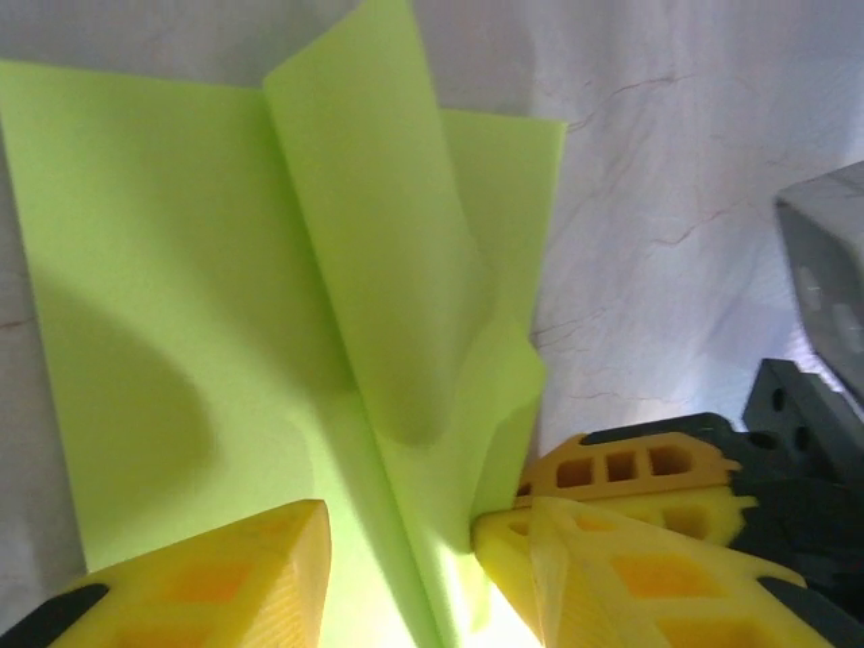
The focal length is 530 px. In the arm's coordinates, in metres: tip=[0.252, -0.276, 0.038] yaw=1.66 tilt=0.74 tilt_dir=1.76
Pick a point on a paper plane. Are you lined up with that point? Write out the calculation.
Paper plane: at (201, 270)
Where the gripper would land, going straight down: (357, 470)
Error right in the picture ≈ -0.024 m
Error up in the picture ≈ 0.047 m
Picture right, in the arm's axes = (cos(yaw), sin(yaw)) = (cos(1.66), sin(1.66)) = (-0.089, 0.996)
Picture up, in the arm's axes = (-sin(yaw), cos(yaw)) = (-0.996, -0.089)
Move = error right * picture right + error up * picture up = -0.024 * (-0.089, 0.996) + 0.047 * (-0.996, -0.089) = (-0.045, -0.028) m
Goal = tip + move = (0.252, -0.276) + (-0.045, -0.028) = (0.207, -0.304) m
Distance to move = sqrt((-0.045)^2 + (-0.028)^2) = 0.053 m
Lined up (within 0.02 m)? 0.053 >= 0.02, so no
